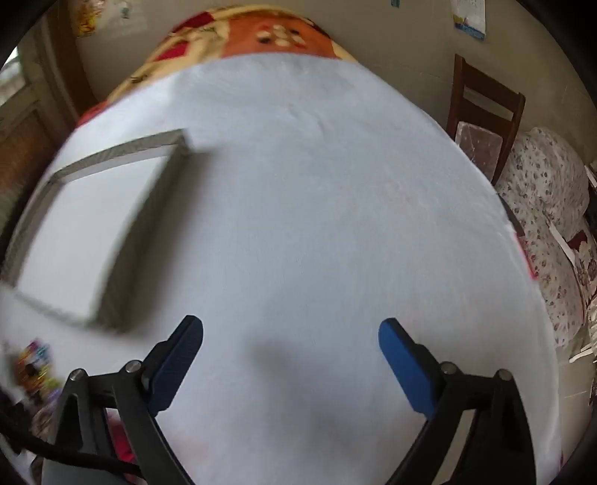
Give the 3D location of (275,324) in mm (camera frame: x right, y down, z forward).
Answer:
(-8, 47, 150)

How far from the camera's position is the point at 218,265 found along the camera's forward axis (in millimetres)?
174

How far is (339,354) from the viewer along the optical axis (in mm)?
139

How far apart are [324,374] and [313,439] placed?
0.05 meters

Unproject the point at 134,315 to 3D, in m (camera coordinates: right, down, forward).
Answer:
(-0.125, 0.049, 0.150)

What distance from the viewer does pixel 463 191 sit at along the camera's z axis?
0.22 m

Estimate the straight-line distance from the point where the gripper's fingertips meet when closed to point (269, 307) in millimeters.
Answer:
30

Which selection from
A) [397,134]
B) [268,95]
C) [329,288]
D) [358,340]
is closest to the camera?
[358,340]

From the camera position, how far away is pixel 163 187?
204mm

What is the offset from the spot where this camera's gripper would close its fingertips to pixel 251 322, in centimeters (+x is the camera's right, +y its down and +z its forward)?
(-2.6, 0.9, 2.2)

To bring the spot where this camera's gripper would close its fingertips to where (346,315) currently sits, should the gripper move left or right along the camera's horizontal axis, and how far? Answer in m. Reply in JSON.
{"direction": "right", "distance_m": 0.039}

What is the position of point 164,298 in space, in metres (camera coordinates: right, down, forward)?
(-0.097, 0.034, 0.160)

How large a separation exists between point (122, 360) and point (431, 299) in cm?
25.0

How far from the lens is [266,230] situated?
19.0cm

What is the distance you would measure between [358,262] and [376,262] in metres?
0.01

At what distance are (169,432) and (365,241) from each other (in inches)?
8.39

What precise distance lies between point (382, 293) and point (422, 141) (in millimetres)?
255

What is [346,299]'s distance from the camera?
6.22 inches

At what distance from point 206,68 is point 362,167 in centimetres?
33.5

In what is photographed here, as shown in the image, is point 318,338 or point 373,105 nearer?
point 318,338

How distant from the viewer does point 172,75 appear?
0.950ft

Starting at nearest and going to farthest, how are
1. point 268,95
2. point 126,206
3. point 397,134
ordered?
point 126,206 → point 397,134 → point 268,95

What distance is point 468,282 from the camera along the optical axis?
159 mm

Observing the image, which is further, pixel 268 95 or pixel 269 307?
pixel 268 95

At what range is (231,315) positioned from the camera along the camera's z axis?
154 millimetres

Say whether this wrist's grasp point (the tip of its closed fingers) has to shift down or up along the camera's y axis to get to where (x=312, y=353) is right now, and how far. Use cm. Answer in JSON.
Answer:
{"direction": "down", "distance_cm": 2.8}

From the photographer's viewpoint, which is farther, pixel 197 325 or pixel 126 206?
pixel 126 206
